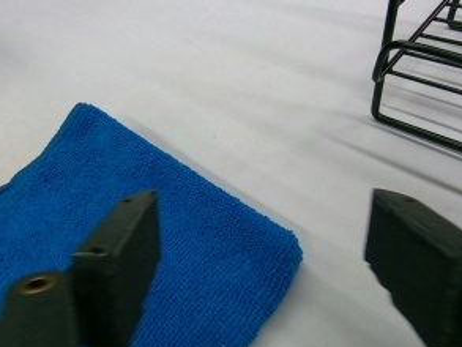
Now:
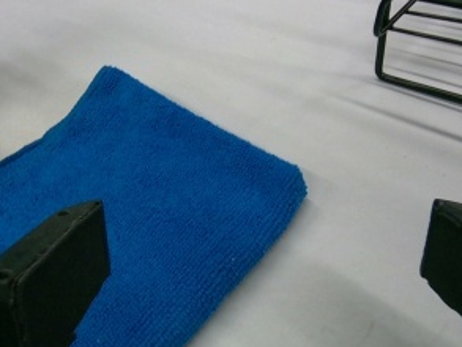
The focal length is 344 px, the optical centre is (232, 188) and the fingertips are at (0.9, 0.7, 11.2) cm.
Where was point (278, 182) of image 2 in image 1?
[271, 251]
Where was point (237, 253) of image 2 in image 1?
[227, 337]
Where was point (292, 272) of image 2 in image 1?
out of view
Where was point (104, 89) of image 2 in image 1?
[79, 129]
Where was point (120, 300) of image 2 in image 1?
out of view
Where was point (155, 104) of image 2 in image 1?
[135, 150]
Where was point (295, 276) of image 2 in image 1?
out of view
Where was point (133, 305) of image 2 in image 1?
out of view
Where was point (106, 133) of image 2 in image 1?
[80, 180]
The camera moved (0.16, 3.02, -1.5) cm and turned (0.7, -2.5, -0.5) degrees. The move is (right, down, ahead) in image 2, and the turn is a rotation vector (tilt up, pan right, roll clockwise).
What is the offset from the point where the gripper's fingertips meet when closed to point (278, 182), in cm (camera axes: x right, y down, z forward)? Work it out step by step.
In image 1: (271, 251)
Lens distortion: small
Without the rotation = (271, 251) rotated by (-0.7, 2.5, 0.5) degrees = (286, 256)
Parallax in y = 256 - 182 = 74 px
Pixels from centre = 256 - 188 = 68 px
Depth = (focal length · move down - pixels from centre · move ahead) / parallax = (344 · 3.02 - 68 · (-1.5)) / 74 = (1038.88 - (-102)) / 74 = 1140.88 / 74 = 15.4 cm
Right of the camera = (x - centre x) · depth / focal length = (278 - 232) · 15.4 / 344 = 2.1 cm
Down from the camera = (y - centre y) · depth / focal length = (182 - 188) · 15.4 / 344 = -0.3 cm
From the fingertips = (right, down, depth) - fingertips = (2.1, -0.3, 15.4) - (0.9, 0.7, 11.2) = (1.2, -1.0, 4.2) cm
Between the fingers? no
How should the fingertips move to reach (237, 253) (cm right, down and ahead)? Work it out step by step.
In image 1: (227, 337)
Lens distortion: small
Without the rotation = (227, 337) rotated by (-0.7, 2.5, 0.5) degrees = (241, 342)
Parallax in y = 342 - 253 = 89 px
Pixels from centre = 342 - 188 = 154 px
Depth = (focal length · move down - pixels from centre · move ahead) / parallax = (344 · 3.02 - 154 · (-1.5)) / 89 = (1038.88 - (-231)) / 89 = 1269.88 / 89 = 14.3 cm
Right of the camera = (x - centre x) · depth / focal length = (237 - 232) · 14.3 / 344 = 0.2 cm
Down from the camera = (y - centre y) · depth / focal length = (253 - 188) · 14.3 / 344 = 2.7 cm
From the fingertips = (right, down, depth) - fingertips = (0.2, 2.7, 14.3) - (0.9, 0.7, 11.2) = (-0.7, 2.0, 3.1) cm
Between the fingers? no
